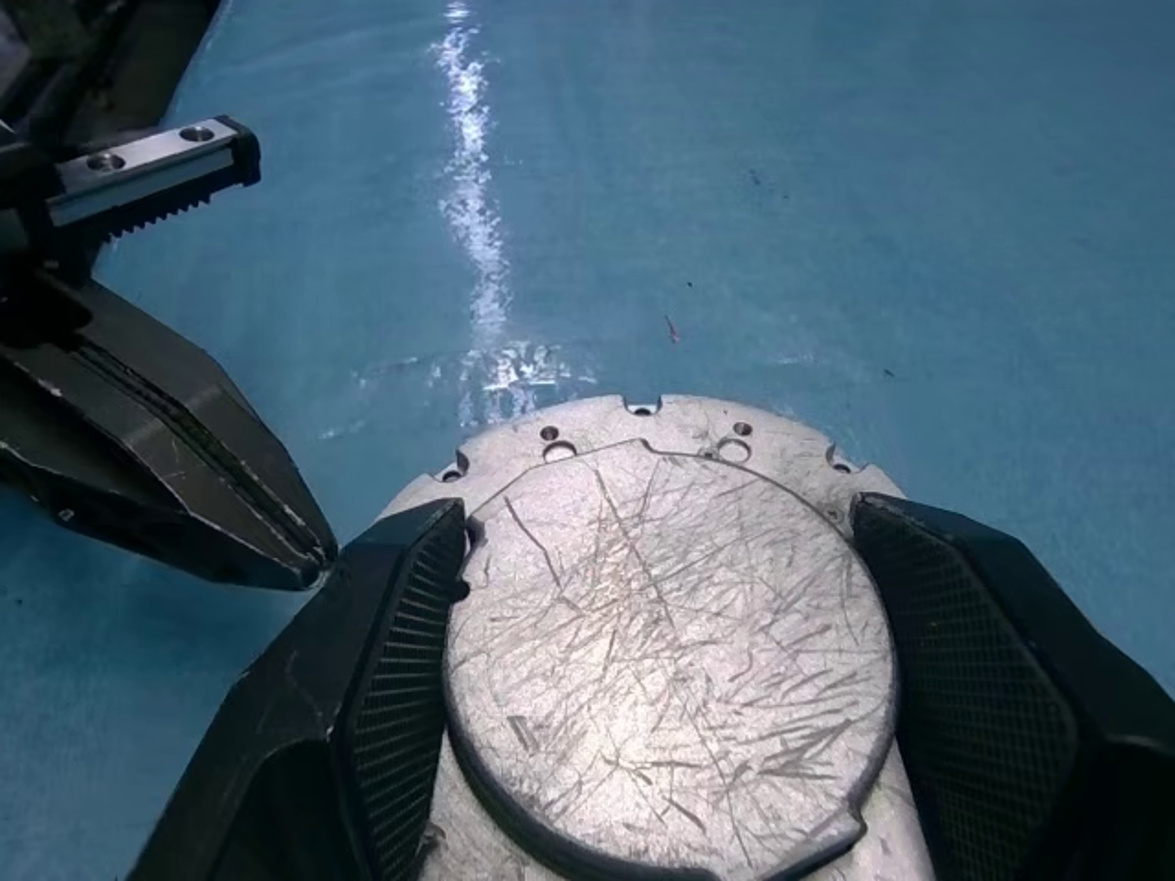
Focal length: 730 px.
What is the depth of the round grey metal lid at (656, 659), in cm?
8.5
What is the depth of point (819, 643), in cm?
8.6
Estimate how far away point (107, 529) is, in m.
0.111
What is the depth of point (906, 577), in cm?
8.8
